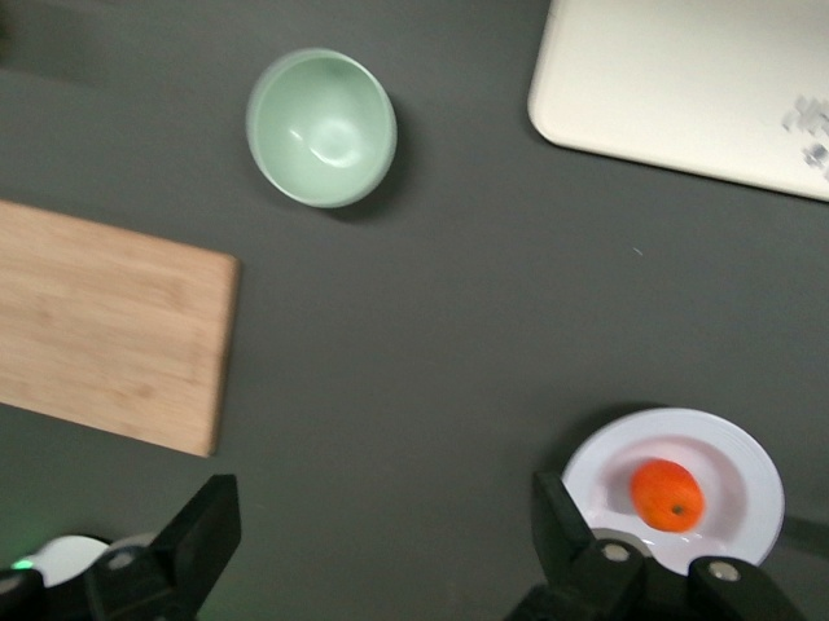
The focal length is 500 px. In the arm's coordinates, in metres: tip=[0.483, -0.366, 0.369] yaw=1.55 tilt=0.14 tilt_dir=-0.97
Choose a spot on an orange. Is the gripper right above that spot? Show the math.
Orange: at (666, 494)
Where the gripper would land: (448, 314)
Gap right in the picture ≈ 0.215 m
Gap up in the picture ≈ -0.171 m
Picture right, in the arm's axes = (cos(yaw), sin(yaw)) = (cos(1.55), sin(1.55)) = (0.021, 1.000)
Picture up, in the arm's axes = (-sin(yaw), cos(yaw)) = (-1.000, 0.021)
Move = gap right * picture right + gap up * picture up = 0.215 * (0.021, 1.000) + (-0.171) * (-1.000, 0.021) = (0.176, 0.211) m
Goal = tip + move = (0.483, -0.366) + (0.176, 0.211) = (0.659, -0.155) m
Distance to move = sqrt(0.176^2 + 0.211^2) = 0.275 m
Lined up (within 0.02 m)? 0.275 >= 0.02, so no
